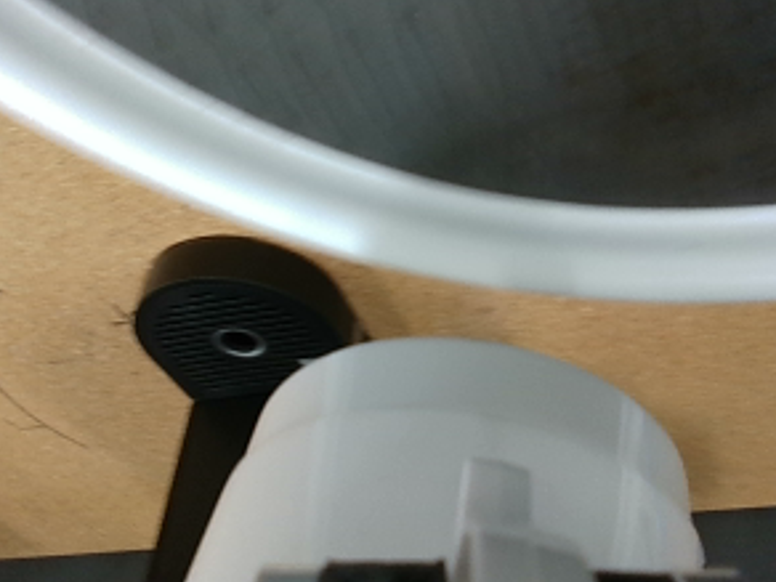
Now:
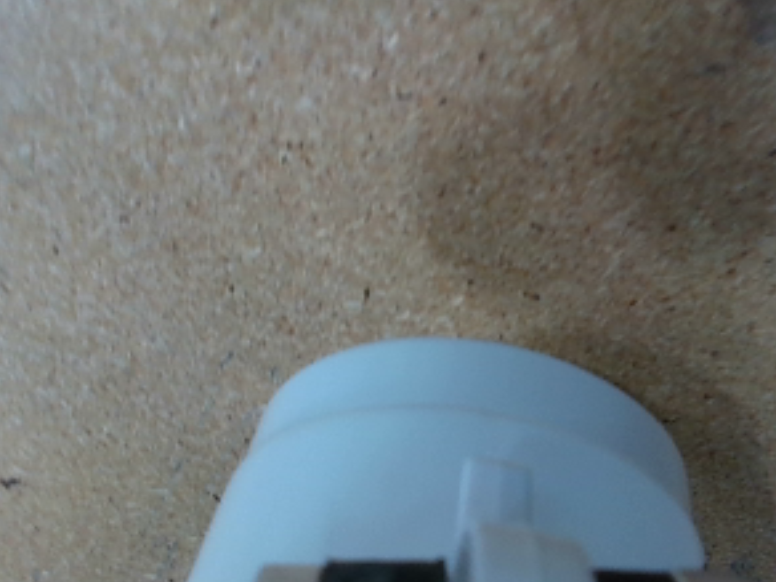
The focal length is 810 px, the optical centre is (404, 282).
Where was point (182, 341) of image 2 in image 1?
[93, 222]
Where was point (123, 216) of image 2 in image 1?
[63, 162]
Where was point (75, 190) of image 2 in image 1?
[40, 149]
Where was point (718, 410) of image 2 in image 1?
[366, 274]
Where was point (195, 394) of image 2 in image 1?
[101, 249]
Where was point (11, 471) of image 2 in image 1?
out of view
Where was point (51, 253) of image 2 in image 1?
[26, 176]
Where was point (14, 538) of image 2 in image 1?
out of view
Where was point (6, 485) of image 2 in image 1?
out of view
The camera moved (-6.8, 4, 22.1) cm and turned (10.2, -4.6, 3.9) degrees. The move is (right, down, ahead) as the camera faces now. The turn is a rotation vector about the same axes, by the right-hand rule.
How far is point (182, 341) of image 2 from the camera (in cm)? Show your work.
Match in image 1: (93, 222)
Lens distortion: small
Without the rotation = (93, 222) rotated by (-10.2, 4.6, -3.9) degrees = (166, 385)
Shift in y = 385 - 341 = 44 px
Pixels from centre = 385 - 282 = 103 px
Depth = (focal length · move down - pixels from centre · move ahead) / shift = (810 · 4 - 103 · 22.1) / 44 = (3240 - 2276.3) / 44 = 963.7 / 44 = 21.9 cm
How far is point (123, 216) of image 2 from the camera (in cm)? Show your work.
Match in image 1: (63, 162)
Lens distortion: small
Without the rotation = (63, 162) rotated by (-10.2, 4.6, -3.9) degrees = (137, 329)
Shift in y = 329 - 216 = 113 px
Pixels from centre = 329 - 282 = 47 px
Depth = (focal length · move down - pixels from centre · move ahead) / shift = (810 · 4 - 47 · 22.1) / 113 = (3240 - 1038.7) / 113 = 2201.3 / 113 = 19.5 cm
